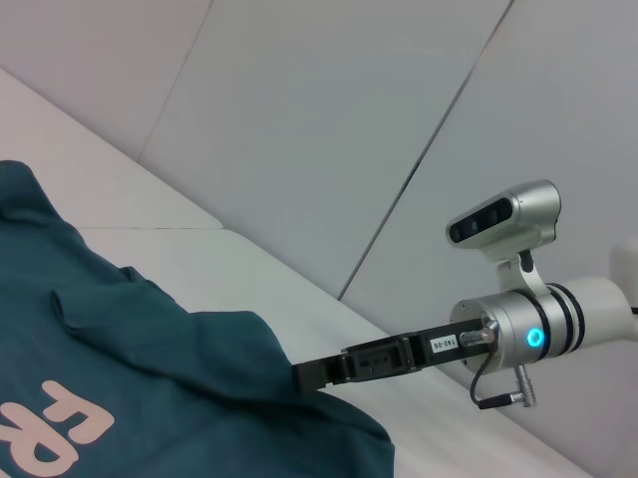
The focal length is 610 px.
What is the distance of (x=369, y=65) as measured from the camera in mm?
805

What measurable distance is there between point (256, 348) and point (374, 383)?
209 mm

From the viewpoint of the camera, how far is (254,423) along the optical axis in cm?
41.2

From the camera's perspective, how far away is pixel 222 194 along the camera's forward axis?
893 mm

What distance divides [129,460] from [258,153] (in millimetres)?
595

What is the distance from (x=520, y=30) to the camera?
2.413ft

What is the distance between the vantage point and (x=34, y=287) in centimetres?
43.0

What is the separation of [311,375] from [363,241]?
42.6cm

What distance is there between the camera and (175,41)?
91.1cm

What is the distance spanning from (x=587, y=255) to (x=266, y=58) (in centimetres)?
49.6

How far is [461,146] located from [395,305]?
221mm

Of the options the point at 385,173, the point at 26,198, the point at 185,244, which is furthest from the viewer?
the point at 385,173

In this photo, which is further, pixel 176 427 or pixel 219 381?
pixel 219 381

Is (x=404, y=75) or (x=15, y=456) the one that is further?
(x=404, y=75)

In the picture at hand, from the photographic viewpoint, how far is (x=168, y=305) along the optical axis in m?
0.475

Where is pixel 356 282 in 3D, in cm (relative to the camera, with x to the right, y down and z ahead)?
(6.0, 5.3, 82.1)

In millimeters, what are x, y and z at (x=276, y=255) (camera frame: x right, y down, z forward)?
(-51, 17, 862)

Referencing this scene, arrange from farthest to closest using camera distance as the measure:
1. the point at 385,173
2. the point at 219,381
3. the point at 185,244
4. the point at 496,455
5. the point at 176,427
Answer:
the point at 385,173
the point at 185,244
the point at 496,455
the point at 219,381
the point at 176,427

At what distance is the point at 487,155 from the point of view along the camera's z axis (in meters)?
0.755

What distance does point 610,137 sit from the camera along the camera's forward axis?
2.315 ft

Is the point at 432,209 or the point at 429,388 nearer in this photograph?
the point at 429,388

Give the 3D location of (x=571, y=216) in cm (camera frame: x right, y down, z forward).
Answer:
(30.6, -3.2, 72.4)

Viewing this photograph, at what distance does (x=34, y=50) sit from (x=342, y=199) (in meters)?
0.582
